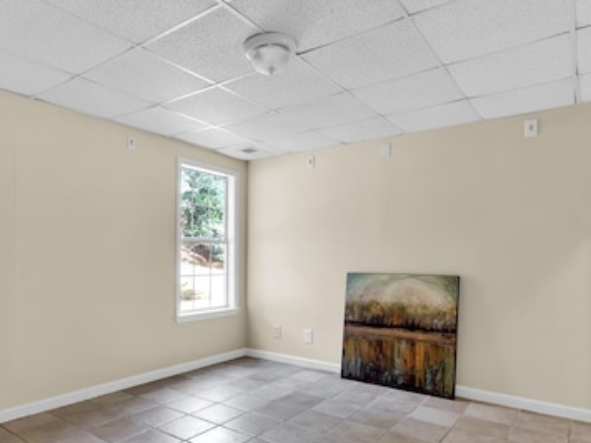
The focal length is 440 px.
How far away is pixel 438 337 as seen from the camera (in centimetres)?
403

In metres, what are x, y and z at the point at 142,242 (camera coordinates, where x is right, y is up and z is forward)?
(-1.51, -0.21, 4.14)

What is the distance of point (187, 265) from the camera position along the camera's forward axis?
15.8 ft

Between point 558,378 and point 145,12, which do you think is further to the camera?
point 558,378

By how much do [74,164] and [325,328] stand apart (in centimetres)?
299

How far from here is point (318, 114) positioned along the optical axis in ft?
12.5

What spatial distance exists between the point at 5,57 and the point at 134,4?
3.69ft

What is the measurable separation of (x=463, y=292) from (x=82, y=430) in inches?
132

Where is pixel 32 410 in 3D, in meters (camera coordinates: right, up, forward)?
(-2.08, -1.49, 3.16)

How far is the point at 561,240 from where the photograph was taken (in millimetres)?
3668

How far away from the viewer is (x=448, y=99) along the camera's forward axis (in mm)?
3531

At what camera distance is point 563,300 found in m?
3.63

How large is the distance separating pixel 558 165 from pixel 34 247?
4.23 m

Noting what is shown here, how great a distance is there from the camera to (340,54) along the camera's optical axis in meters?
2.75

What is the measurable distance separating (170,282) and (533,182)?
343 cm

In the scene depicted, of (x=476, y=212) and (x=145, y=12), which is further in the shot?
(x=476, y=212)

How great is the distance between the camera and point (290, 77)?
3061 mm

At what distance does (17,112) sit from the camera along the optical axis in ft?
10.6

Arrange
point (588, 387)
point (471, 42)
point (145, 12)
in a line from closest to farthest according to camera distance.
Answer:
point (145, 12) < point (471, 42) < point (588, 387)

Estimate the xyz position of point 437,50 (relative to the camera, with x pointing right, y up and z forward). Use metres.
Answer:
(0.82, 0.99, 2.75)

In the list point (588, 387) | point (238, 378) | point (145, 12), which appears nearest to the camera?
point (145, 12)

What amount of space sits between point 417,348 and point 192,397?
6.94 ft
